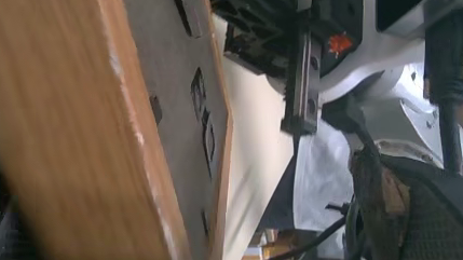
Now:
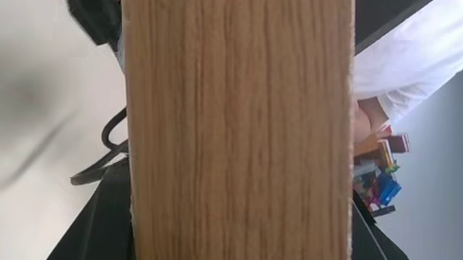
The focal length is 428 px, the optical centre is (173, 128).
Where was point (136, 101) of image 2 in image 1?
moved
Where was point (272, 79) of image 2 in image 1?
moved
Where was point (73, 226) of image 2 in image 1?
on the gripper
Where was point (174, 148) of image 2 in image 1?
moved
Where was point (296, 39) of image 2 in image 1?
moved
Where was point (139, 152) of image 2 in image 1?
moved
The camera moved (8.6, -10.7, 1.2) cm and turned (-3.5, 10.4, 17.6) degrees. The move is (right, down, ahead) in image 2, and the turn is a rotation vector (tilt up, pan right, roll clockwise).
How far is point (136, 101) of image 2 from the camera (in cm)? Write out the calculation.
In image 1: it moved, so can't triangulate
Depth by eye ≈ 6.3 cm
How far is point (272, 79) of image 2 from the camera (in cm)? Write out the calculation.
In image 1: it moved, so can't triangulate
Depth by eye ≈ 6.0 cm
